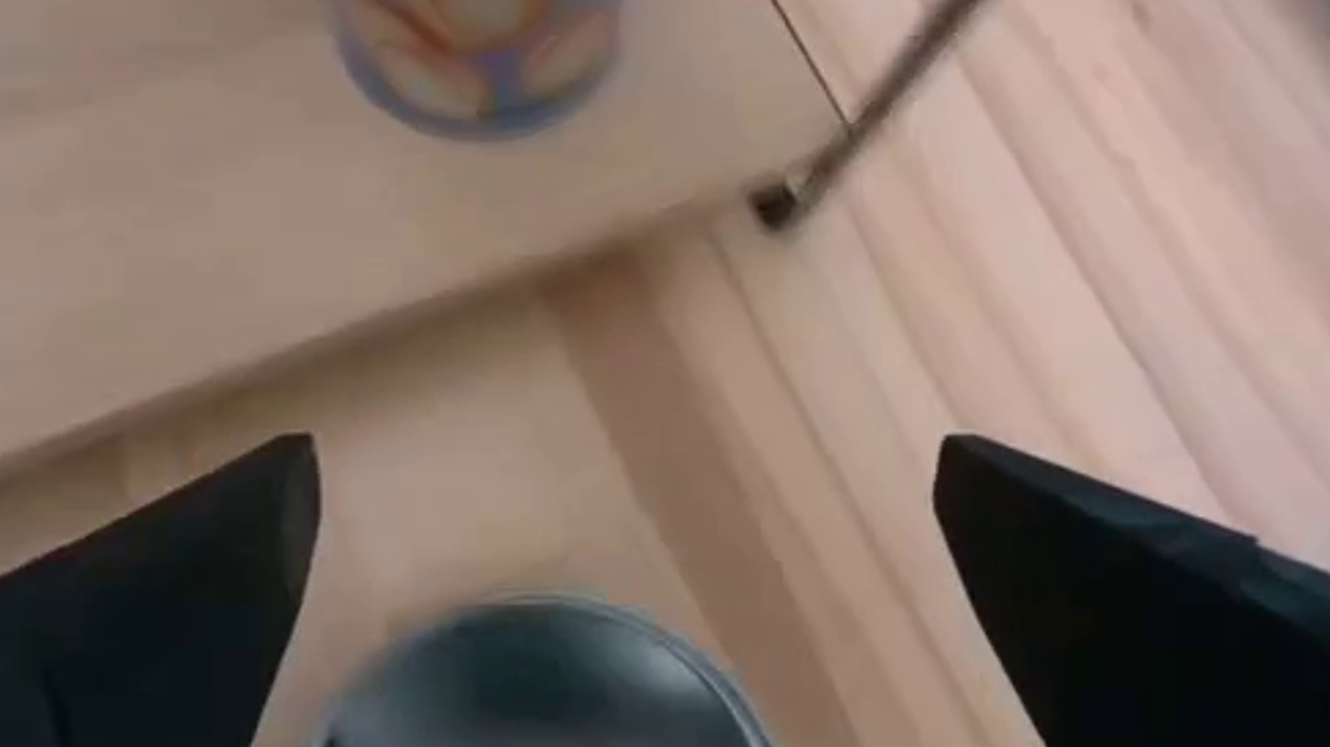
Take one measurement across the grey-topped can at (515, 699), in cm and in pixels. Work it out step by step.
Actual size ≈ 8.6 cm
Edges: (343, 699), (742, 699)
Apparent size = 742 − 343 = 399 px
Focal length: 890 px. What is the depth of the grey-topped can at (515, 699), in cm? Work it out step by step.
Distance = focal length × actual size ÷ apparent size = 890 × 8.6 ÷ 399 = 19.2 cm
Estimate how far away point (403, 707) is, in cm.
18.5
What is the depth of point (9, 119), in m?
0.189
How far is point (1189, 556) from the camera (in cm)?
7.2
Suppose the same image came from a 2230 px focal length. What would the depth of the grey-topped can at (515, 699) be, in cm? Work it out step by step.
Distance = focal length × actual size ÷ apparent size = 2230 × 8.6 ÷ 399 = 48.1 cm
